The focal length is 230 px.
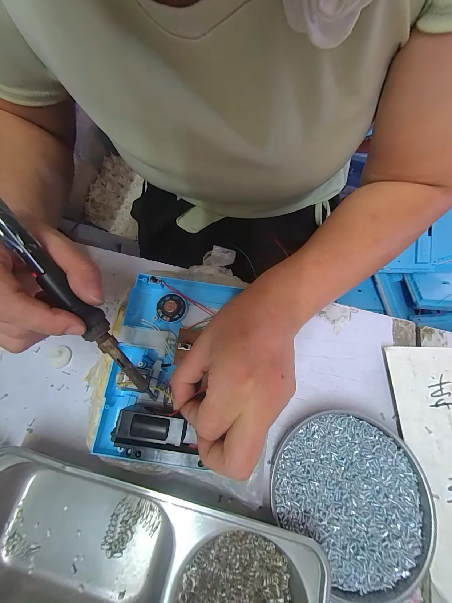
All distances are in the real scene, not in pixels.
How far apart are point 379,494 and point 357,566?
0.184 ft

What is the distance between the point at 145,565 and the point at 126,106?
377 mm

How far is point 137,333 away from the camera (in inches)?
8.73

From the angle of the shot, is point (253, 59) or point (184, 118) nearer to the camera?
point (253, 59)

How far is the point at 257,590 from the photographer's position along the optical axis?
179 millimetres

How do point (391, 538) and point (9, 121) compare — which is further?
point (9, 121)

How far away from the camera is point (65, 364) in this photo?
0.25m

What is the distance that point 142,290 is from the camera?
0.789 feet

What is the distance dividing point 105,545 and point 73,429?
0.10m

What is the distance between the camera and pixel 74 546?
0.649 ft

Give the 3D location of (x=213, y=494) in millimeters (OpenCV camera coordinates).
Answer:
(-12, 181, 218)

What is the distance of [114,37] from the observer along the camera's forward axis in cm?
15.5

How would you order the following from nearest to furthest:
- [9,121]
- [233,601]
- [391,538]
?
[233,601] → [391,538] → [9,121]

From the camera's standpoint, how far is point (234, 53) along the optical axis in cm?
15.8

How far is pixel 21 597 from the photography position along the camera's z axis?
18.3 cm

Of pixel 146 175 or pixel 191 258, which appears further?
pixel 191 258

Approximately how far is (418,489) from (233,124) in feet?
1.14

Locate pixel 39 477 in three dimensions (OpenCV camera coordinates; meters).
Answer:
(-0.171, 0.161, 0.210)

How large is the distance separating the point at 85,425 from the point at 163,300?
0.491 ft

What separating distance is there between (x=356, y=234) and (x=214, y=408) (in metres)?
0.19

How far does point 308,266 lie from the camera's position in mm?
192

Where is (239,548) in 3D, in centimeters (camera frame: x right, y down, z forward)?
(1.1, 20.0, 18.8)

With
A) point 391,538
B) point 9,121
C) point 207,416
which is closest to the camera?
point 207,416
